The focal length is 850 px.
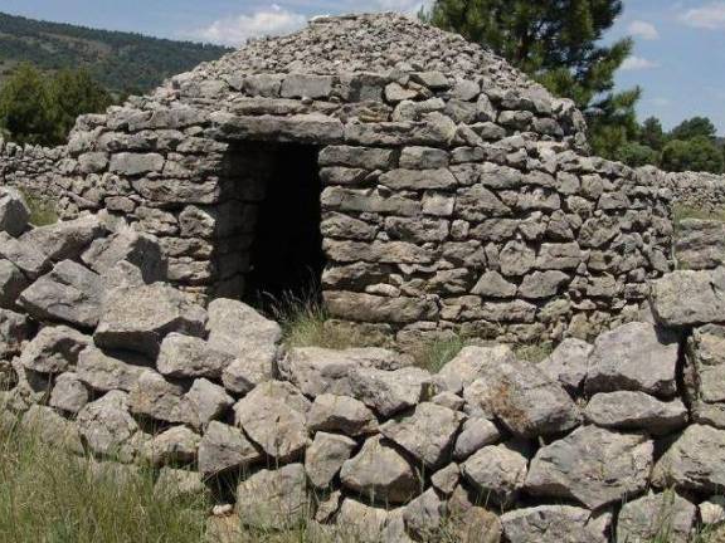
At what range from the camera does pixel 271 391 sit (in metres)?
3.45

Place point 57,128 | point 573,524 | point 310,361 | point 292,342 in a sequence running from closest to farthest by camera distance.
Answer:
point 573,524 < point 310,361 < point 292,342 < point 57,128

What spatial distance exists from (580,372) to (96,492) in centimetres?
191

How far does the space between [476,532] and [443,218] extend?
399 centimetres

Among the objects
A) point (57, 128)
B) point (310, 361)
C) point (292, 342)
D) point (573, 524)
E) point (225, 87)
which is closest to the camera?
point (573, 524)

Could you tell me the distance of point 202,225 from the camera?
24.6 ft

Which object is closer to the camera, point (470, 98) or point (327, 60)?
point (470, 98)

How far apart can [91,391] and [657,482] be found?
7.86 ft

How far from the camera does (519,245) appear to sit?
22.5ft

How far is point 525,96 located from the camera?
7424 mm

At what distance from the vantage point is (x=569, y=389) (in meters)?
3.28

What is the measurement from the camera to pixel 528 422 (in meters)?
3.06

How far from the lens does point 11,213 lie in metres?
4.18

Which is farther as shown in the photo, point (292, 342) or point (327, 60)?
point (327, 60)

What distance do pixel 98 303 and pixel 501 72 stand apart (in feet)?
19.8

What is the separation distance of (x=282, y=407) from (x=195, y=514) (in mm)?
535

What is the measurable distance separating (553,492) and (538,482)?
0.22 ft

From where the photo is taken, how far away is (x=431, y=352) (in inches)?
258

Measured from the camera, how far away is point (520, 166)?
22.5ft

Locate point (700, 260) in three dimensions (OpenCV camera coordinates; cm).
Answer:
(123, -4, 311)

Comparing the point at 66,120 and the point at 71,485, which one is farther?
the point at 66,120

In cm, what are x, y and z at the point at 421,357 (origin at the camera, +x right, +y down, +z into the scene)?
(45, 67, 658)

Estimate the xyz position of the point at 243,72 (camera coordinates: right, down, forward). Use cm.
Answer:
(-119, -200, 845)
